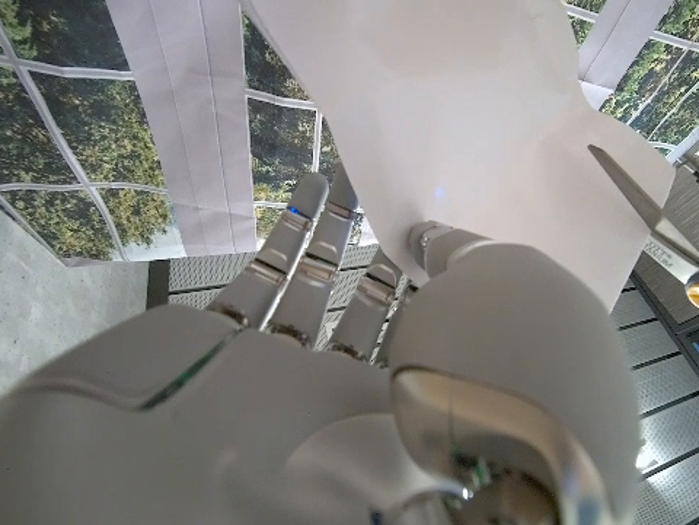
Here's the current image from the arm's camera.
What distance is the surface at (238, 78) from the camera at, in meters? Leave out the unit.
0.533
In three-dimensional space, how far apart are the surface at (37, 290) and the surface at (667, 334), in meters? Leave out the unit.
2.688
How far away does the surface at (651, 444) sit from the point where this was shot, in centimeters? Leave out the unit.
132.8
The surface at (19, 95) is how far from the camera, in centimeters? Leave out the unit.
52.3
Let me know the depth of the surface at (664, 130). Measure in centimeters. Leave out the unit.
74.7
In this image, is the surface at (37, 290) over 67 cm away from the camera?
Yep.
